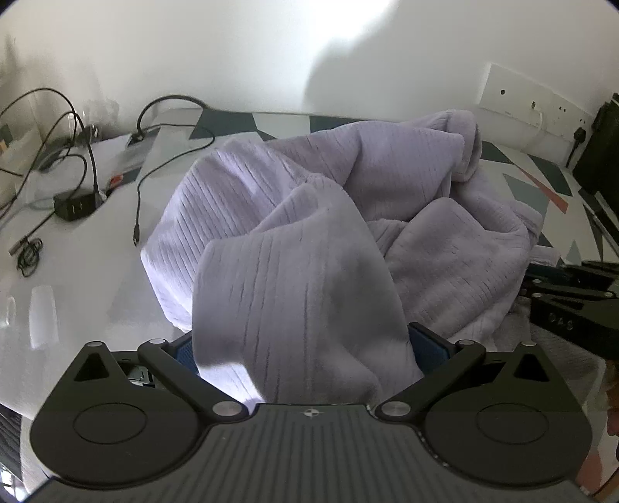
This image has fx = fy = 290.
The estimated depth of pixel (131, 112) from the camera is 40.8cm.
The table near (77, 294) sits 22.6cm from the camera.
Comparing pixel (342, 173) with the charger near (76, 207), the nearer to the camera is pixel (342, 173).
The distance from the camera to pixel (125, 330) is 21.5cm.
